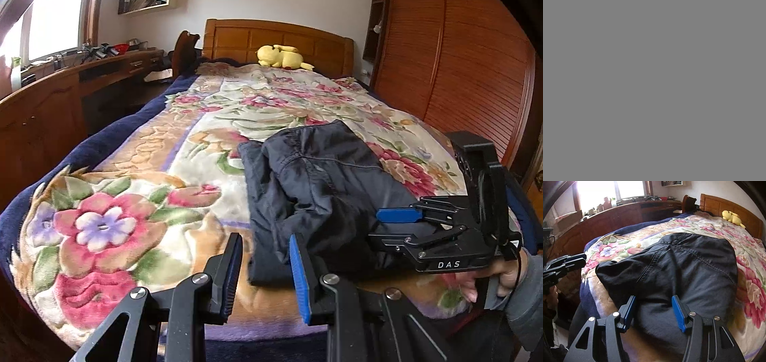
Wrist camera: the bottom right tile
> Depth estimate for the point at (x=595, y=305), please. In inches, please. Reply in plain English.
In this image, the depth of the point at (x=595, y=305) is roughly 5.8 in.
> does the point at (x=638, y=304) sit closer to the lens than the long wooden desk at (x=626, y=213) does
yep
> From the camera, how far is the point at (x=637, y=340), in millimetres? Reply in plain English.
From the lens, the point at (x=637, y=340) is about 105 mm away.
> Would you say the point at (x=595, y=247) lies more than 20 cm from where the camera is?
yep
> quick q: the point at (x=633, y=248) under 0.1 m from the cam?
nope
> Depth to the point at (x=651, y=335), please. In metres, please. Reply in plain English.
Relative to the camera, the point at (x=651, y=335) sits at a depth of 0.100 m.
